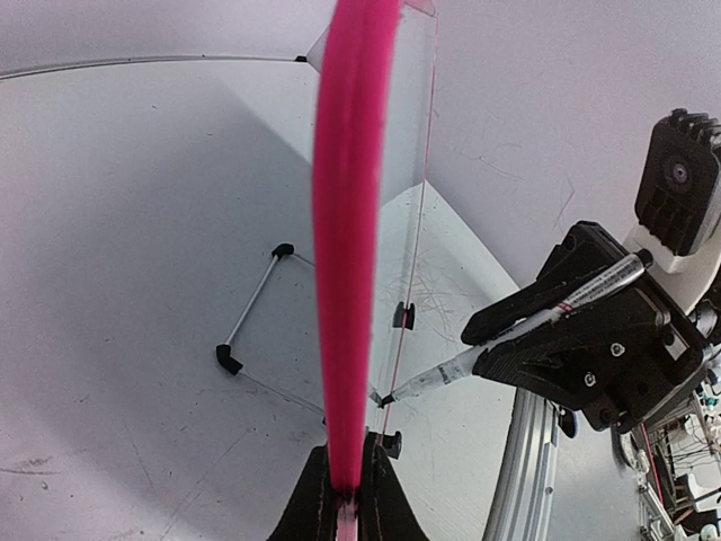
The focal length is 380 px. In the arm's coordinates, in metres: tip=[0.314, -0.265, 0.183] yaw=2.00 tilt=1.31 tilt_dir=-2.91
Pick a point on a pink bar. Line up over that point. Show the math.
Pink bar: pixel (362, 36)
Going straight down, the gripper lands at: (187, 510)
Offset right in the image ≈ -0.054 m, ignoring height (the point only appears right of the landing spot because of the viewpoint)
Offset up in the image ≈ 0.012 m
Image right, in the arm's axes = (cos(yaw), sin(yaw)) = (cos(2.00), sin(2.00)) = (-0.416, 0.909)
Image up, in the arm's axes = (-sin(yaw), cos(yaw)) = (-0.909, -0.416)
Move = offset right * image right + offset up * image up = -0.054 * (-0.416, 0.909) + 0.012 * (-0.909, -0.416) = (0.012, -0.054) m
Goal = tip + move = (0.314, -0.265) + (0.012, -0.054) = (0.326, -0.319) m
Length of the move = sqrt(0.012^2 + (-0.054)^2) = 0.055 m
Lined up already (within 0.02 m)? 0.055 >= 0.02, so no
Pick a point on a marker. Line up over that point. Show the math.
Marker: pixel (629, 269)
Going straight down, the gripper lands at: (187, 510)
Offset right in the image ≈ 0.091 m
Offset up in the image ≈ 0.063 m
Image right, in the arm's axes = (cos(yaw), sin(yaw)) = (cos(2.00), sin(2.00)) = (-0.416, 0.909)
Image up, in the arm's axes = (-sin(yaw), cos(yaw)) = (-0.909, -0.416)
Move = offset right * image right + offset up * image up = 0.091 * (-0.416, 0.909) + 0.063 * (-0.909, -0.416) = (-0.095, 0.057) m
Goal = tip + move = (0.314, -0.265) + (-0.095, 0.057) = (0.219, -0.208) m
Length of the move = sqrt((-0.095)^2 + 0.057^2) = 0.111 m
Lined up already (within 0.02 m)? 0.111 >= 0.02, so no
